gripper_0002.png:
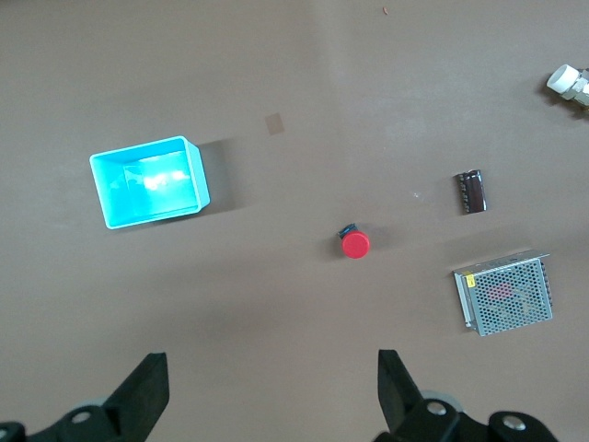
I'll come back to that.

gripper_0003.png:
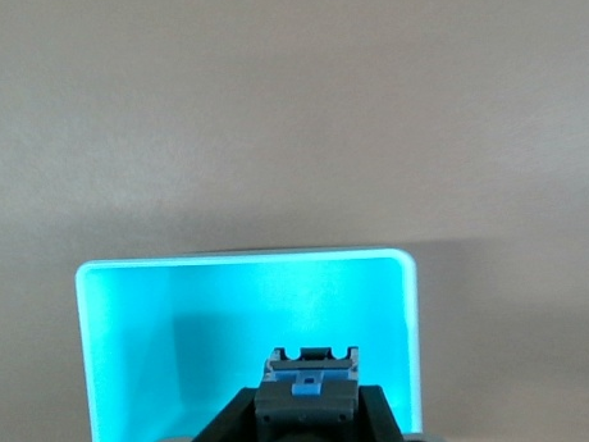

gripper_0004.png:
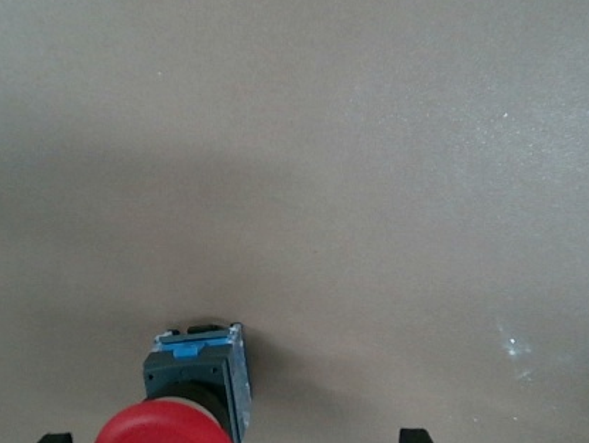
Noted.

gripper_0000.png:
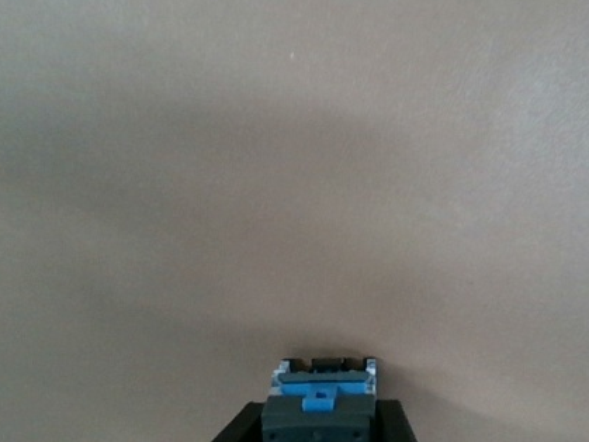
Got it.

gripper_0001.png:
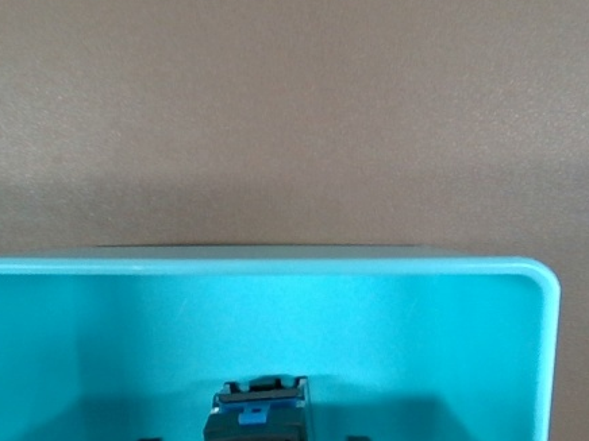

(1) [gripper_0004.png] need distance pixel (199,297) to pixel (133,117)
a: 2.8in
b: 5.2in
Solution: a
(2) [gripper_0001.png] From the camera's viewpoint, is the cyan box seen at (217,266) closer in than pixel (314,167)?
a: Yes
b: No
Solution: a
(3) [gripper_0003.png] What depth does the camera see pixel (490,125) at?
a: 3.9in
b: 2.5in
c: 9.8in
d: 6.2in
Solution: c
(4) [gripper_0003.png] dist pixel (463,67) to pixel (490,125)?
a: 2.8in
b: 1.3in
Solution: b
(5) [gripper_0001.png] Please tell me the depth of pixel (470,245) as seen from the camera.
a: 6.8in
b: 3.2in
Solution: a
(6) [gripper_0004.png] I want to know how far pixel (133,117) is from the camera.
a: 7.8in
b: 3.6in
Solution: a
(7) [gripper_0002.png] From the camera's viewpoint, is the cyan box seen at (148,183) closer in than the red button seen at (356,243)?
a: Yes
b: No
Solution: b
